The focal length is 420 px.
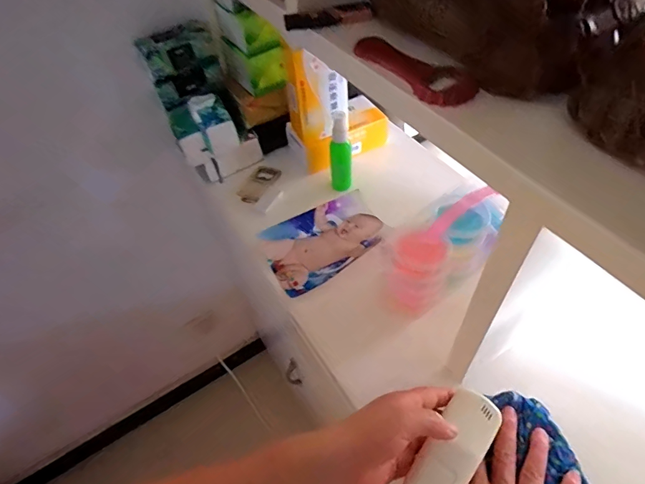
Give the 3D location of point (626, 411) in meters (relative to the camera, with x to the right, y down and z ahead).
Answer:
(0.316, 0.176, 0.432)

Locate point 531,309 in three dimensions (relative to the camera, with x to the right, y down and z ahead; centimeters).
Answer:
(24.4, 7.8, 48.5)

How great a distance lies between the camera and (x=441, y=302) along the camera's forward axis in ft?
1.703

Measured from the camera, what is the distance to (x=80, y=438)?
1.169 metres

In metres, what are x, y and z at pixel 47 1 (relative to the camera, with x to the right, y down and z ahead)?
(-0.289, -0.253, 0.436)

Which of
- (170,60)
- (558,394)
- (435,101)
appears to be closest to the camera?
(435,101)

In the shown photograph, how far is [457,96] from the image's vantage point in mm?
295

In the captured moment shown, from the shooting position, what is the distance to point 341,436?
0.344 metres

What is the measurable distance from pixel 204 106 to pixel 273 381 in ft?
3.456

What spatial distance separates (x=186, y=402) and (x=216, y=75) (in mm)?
1097

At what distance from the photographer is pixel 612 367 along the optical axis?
45.6 cm

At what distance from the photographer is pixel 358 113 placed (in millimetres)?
716

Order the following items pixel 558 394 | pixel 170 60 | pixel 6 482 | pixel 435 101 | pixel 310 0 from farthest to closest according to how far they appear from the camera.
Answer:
pixel 6 482 > pixel 170 60 > pixel 558 394 > pixel 310 0 > pixel 435 101

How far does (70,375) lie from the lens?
1083mm

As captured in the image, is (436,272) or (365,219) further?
(365,219)

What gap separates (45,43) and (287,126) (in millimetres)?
348

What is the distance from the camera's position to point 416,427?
0.340 meters

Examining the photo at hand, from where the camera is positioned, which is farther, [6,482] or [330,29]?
[6,482]

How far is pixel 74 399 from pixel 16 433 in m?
0.154

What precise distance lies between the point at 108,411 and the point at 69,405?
0.104 meters

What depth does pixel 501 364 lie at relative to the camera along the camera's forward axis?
482 mm

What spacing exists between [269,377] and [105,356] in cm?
53.5

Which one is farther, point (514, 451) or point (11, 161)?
point (11, 161)
